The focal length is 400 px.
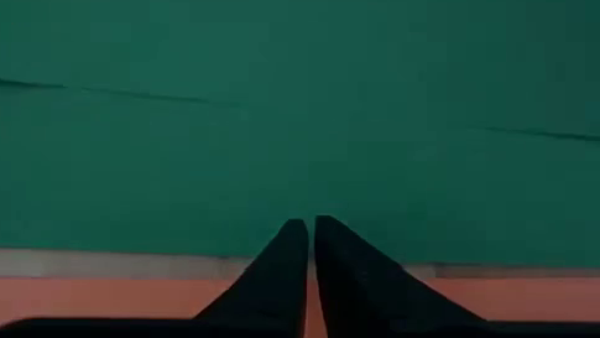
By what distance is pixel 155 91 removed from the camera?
5.56 inches

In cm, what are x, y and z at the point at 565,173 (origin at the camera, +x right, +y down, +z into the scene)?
(7.8, 0.1, 12.3)

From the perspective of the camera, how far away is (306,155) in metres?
0.13

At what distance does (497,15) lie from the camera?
0.440ft

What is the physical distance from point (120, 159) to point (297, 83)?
0.222 feet

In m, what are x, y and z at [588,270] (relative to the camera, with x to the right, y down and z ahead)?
(0.080, 0.028, 0.118)

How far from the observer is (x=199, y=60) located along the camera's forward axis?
0.14 metres

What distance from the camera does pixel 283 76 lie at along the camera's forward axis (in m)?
0.14

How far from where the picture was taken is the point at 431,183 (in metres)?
0.13

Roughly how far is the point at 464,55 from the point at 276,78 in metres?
0.06

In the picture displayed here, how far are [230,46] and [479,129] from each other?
0.288 ft

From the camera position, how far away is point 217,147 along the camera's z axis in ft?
0.45

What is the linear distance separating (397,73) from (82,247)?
124mm

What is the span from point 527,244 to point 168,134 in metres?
0.12

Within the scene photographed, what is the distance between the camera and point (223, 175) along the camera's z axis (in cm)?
13.5

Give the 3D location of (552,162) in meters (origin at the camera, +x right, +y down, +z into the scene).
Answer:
(0.074, -0.002, 0.124)

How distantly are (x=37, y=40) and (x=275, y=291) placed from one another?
0.14 meters

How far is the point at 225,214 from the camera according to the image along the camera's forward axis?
0.13 metres
